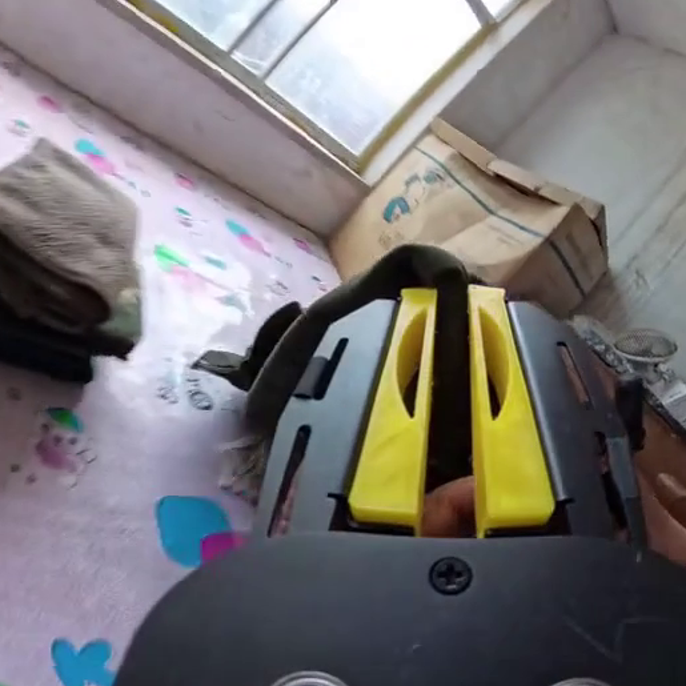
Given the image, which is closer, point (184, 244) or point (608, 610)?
point (608, 610)

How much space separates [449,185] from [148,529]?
6.340 ft

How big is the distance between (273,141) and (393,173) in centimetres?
75.7

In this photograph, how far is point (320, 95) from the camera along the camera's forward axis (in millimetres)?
2025

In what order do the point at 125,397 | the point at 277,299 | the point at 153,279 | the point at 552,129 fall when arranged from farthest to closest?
1. the point at 552,129
2. the point at 277,299
3. the point at 153,279
4. the point at 125,397

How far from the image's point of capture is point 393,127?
2239 millimetres

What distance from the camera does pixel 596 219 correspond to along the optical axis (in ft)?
4.320

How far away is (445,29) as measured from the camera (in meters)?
1.830

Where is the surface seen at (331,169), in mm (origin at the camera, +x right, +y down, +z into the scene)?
(-113, -1077, 2228)

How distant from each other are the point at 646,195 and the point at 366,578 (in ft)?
8.233

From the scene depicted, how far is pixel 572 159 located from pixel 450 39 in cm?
117.7

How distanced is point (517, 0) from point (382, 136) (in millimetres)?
1420

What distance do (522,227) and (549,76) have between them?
5.516 ft

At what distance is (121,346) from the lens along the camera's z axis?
687mm

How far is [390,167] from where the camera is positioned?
2204mm

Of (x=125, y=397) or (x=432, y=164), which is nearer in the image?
(x=125, y=397)

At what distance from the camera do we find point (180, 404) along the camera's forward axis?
0.890 meters

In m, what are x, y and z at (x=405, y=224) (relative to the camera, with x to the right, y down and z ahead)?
(0.321, -0.635, 1.928)

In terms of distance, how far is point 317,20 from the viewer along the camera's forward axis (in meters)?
1.662

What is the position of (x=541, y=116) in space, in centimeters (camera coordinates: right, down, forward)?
(140.3, -168.0, 216.9)

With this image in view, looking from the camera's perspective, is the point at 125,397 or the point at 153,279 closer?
the point at 125,397

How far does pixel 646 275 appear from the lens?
5.134 ft

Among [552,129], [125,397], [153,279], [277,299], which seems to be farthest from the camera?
[552,129]
